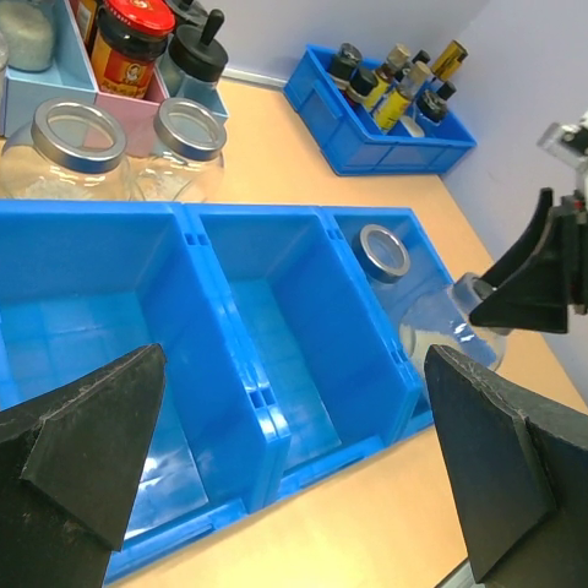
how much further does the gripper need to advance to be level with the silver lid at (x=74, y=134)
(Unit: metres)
0.254 metres

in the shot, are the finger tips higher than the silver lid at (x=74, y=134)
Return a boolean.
False

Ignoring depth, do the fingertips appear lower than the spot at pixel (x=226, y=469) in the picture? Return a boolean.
False

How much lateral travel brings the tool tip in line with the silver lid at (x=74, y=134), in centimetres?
18.0 centimetres left

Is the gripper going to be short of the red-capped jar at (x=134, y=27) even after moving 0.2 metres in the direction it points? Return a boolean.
True

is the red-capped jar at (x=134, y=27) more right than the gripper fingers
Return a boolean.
False

